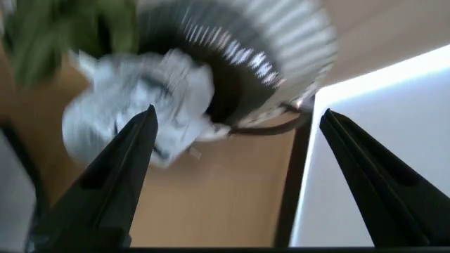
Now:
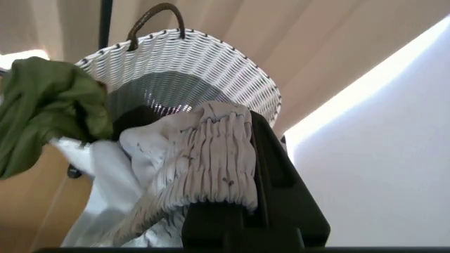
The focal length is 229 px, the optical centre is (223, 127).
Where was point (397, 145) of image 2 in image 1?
[446, 144]
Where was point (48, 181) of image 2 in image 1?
[75, 94]
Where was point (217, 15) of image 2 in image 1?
out of view
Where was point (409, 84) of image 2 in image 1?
out of view
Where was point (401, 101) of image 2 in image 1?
out of view
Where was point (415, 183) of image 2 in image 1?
[447, 188]
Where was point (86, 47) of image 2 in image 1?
out of view
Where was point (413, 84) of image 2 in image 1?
out of view
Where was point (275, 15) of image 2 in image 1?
out of view
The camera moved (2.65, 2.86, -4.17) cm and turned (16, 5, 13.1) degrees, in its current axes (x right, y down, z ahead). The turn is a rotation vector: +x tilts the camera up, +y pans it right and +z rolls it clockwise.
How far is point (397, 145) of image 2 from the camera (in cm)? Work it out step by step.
Match in image 1: (446, 144)
Lens distortion: small
With the camera's turn undone = (446, 144) rotated by (-16, -5, -13.1) degrees = (421, 159)
Parallax in x = 421 - 397 = 24 px
Pixels from centre = 421 - 223 = 198 px
Depth = (focal length * move right - pixels from centre * move ahead) / parallax = (229 * 2.65 - 198 * (-4.17)) / 24 = (606.85 - (-825.66)) / 24 = 1432.51 / 24 = 59.7 cm
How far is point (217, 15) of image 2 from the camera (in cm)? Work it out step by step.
Match in image 1: out of view, so can't triangulate
Estimated depth ≈ 68.8 cm
